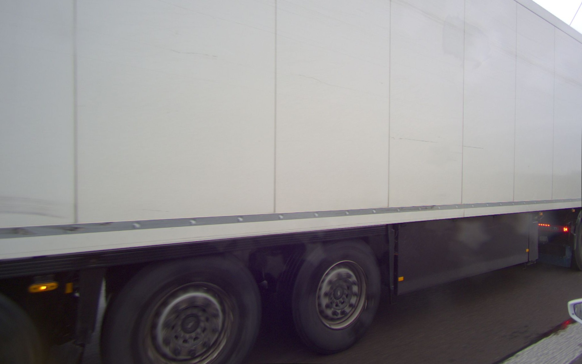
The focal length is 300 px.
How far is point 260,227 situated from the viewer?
215 cm

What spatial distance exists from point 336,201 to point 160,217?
4.34ft

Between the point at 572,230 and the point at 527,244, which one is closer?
the point at 527,244

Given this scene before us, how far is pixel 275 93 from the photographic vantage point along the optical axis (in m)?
2.20

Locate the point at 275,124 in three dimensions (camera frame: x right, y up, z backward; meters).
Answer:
(-0.13, 0.43, -2.23)

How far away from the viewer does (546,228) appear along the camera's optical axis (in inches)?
184

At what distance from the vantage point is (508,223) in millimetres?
3997

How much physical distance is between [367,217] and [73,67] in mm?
2332

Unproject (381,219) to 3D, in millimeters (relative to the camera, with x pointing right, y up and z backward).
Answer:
(831, -313, -2798)

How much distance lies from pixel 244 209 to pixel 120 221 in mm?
749

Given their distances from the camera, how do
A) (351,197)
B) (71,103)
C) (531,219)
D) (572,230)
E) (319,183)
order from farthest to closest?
(572,230), (531,219), (351,197), (319,183), (71,103)

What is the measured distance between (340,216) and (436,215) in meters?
1.22

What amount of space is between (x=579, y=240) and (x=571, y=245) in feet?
3.39

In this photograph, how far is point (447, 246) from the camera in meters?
3.06

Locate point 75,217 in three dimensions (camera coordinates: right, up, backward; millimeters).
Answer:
(-1192, -176, -1632)

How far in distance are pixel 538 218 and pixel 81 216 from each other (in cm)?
515

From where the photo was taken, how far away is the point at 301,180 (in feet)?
7.60

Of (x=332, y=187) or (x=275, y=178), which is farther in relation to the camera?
(x=332, y=187)

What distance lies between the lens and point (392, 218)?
9.30 feet

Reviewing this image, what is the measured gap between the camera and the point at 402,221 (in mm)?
2993

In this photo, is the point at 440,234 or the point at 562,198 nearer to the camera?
the point at 440,234

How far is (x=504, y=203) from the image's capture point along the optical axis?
394 centimetres

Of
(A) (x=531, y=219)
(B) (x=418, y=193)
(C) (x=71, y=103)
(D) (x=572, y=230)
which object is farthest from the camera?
(D) (x=572, y=230)
